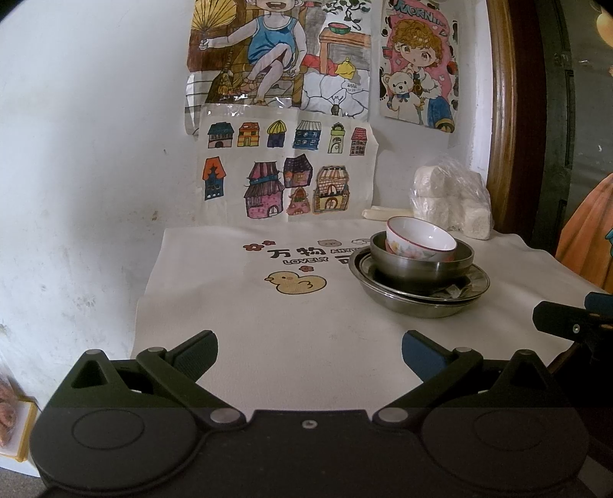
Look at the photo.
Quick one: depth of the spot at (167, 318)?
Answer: about 24.9 centimetres
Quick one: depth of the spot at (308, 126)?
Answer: about 51.7 centimetres
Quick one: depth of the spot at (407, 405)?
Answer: about 6.1 centimetres
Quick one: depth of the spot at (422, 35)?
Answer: about 49.8 centimetres
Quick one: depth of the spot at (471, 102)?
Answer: about 61.7 centimetres
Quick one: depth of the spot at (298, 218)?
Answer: about 58.4 centimetres
